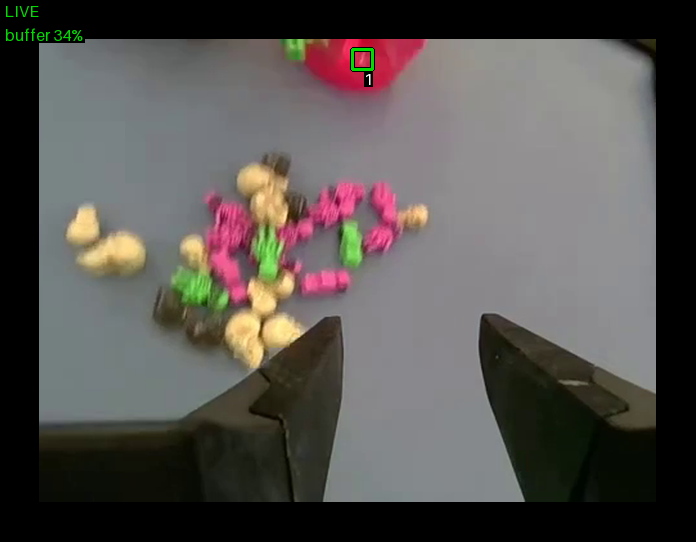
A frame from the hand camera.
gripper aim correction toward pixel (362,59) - left 1.7 cm, then up 9.8 cm
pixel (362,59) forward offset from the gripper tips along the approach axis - 28.6 cm
